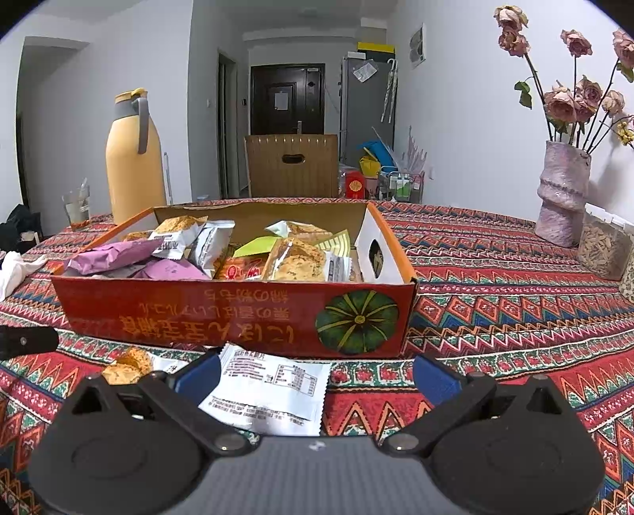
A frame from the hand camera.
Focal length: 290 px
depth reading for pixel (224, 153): 3314 mm.
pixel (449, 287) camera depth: 327 mm.
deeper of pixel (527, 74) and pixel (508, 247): Pixel (527, 74).
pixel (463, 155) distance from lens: 1248 mm.
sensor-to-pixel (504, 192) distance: 926 mm.
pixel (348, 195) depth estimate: 1873 mm.
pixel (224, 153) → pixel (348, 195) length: 2264 mm.
